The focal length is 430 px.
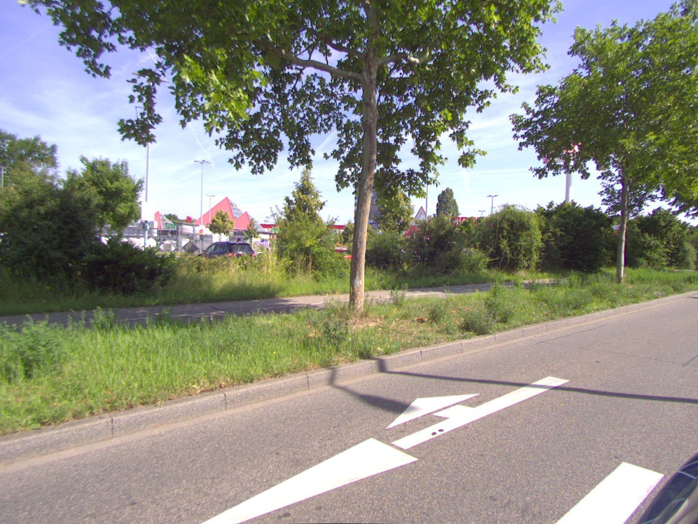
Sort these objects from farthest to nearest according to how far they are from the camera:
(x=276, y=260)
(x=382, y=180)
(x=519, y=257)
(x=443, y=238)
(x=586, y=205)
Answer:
(x=586, y=205) > (x=519, y=257) > (x=443, y=238) > (x=276, y=260) > (x=382, y=180)

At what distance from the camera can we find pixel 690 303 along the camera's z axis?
46.0 ft

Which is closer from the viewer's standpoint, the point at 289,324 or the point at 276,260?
the point at 289,324

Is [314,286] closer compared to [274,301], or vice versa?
[274,301]

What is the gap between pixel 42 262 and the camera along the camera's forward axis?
1120 centimetres

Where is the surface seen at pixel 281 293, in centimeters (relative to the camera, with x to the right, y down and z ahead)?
(-219, 98, 1403)

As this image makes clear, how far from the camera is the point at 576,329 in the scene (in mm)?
9015

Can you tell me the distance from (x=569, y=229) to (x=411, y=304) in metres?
24.7

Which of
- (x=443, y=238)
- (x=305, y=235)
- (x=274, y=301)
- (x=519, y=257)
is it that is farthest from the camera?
(x=519, y=257)

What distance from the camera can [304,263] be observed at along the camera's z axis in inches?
659

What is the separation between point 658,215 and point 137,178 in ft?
169

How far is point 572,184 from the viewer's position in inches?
3037

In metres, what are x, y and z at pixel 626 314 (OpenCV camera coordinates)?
(7.06, 1.29, 11.14)

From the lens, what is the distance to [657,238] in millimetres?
46410

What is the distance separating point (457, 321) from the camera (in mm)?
8327

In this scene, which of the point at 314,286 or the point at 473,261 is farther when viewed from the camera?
the point at 473,261

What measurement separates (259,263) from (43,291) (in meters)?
6.83

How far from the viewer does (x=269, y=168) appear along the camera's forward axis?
10889mm

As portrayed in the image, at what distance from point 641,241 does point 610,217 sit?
414 inches

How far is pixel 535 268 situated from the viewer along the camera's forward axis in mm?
27379

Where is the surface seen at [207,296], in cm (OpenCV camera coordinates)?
(-410, 96, 1247)

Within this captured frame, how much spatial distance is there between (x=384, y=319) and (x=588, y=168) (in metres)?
17.1

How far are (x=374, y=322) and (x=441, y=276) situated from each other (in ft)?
44.3
